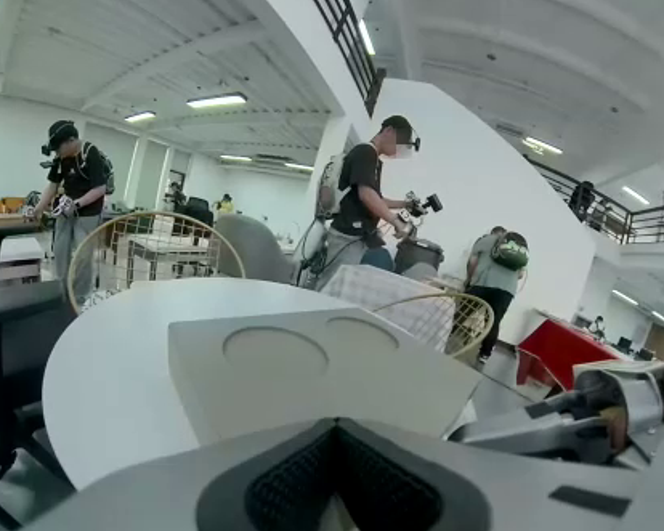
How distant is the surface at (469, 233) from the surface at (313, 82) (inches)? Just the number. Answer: 108.8
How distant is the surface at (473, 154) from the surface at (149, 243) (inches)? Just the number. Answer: 160.1
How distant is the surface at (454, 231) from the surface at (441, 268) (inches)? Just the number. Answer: 22.4
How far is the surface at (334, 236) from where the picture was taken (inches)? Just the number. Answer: 57.8
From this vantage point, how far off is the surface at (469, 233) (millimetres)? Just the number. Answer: 3238
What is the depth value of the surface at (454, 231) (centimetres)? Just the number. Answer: 329.4
